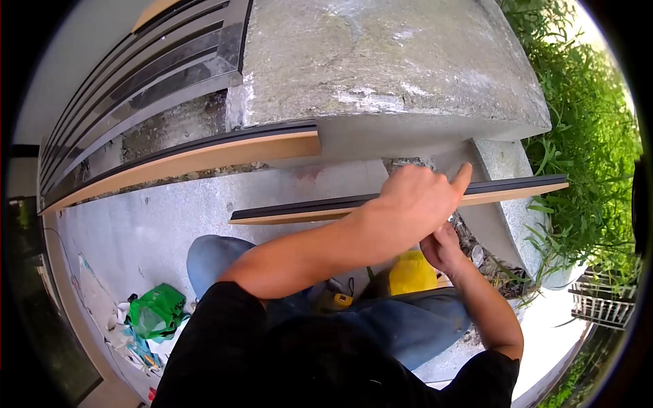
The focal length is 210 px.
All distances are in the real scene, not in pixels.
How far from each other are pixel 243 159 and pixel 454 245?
0.791 metres

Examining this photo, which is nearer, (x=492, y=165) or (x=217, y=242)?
(x=217, y=242)

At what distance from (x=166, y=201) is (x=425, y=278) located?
3.608 ft

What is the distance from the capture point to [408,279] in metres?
0.662

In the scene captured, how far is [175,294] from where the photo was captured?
755mm

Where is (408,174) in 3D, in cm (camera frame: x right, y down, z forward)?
(8.8, -3.5, 22.0)

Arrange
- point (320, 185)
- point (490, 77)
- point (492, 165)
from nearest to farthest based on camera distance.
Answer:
point (490, 77), point (492, 165), point (320, 185)

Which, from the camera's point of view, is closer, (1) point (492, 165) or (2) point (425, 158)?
(1) point (492, 165)

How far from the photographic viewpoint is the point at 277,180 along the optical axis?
715 mm

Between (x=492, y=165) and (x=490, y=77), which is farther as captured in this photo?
(x=492, y=165)

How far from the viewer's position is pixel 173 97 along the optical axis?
1.039 ft

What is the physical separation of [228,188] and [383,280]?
67.7 cm

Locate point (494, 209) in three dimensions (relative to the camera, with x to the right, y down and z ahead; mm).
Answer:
(1026, 20, 1013)

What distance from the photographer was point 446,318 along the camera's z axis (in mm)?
354

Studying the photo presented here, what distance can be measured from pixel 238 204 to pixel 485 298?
2.623ft

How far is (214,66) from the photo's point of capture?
26.3 centimetres

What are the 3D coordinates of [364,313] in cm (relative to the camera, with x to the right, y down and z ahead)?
(8.8, 27.0, 47.7)

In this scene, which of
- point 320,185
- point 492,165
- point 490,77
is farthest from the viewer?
point 320,185

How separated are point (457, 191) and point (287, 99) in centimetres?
24.4

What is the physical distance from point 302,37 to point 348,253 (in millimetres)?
321

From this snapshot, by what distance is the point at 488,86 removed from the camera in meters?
0.248

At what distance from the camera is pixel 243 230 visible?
30.13 inches

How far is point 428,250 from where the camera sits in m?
0.394
